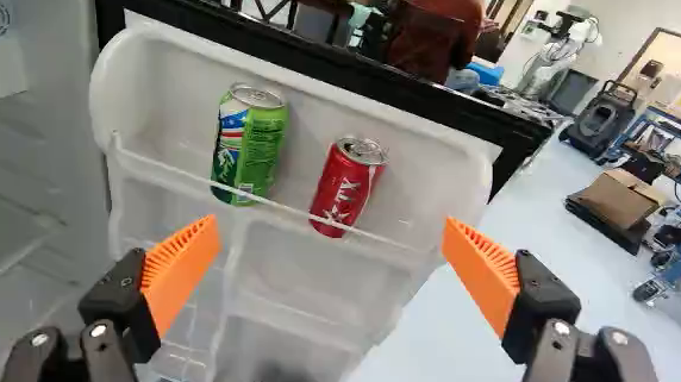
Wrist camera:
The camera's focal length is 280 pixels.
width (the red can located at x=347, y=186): 4.9 centimetres
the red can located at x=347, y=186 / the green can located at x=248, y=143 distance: 9.8 centimetres
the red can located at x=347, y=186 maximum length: 10.9 centimetres
